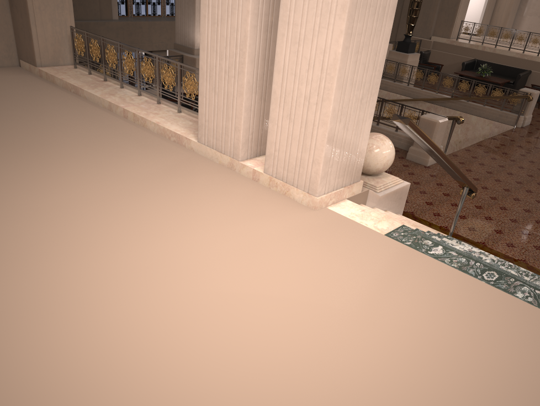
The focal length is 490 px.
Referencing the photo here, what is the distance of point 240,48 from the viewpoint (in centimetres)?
477

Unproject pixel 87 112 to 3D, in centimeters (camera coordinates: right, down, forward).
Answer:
(-239, -117, 657)

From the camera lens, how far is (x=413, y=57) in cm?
1460

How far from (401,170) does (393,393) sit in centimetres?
646

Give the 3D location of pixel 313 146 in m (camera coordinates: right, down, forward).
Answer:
(0.39, -0.50, 4.42)

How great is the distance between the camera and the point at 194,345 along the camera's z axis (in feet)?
9.09

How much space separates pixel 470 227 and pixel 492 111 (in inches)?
267

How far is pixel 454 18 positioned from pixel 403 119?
51.3ft

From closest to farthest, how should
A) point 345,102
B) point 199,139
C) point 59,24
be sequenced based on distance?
point 345,102 < point 199,139 < point 59,24

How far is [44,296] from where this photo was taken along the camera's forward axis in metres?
3.04

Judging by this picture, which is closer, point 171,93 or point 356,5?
point 356,5

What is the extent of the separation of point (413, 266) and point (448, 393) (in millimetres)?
1341

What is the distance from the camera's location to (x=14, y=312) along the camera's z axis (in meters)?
2.88

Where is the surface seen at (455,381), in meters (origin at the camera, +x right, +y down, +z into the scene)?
(1.07, 1.02, 2.70)

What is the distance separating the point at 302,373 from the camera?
2.65 metres

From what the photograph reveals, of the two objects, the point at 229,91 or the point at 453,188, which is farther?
the point at 453,188

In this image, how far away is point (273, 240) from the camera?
398cm

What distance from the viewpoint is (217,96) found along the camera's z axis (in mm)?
5165

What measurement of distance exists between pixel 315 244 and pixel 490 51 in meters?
15.4

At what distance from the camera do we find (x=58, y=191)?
4.41 meters

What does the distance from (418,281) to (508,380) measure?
40.1 inches

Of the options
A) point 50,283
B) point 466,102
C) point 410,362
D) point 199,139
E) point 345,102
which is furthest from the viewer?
point 466,102

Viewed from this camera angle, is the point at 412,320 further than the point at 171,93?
No
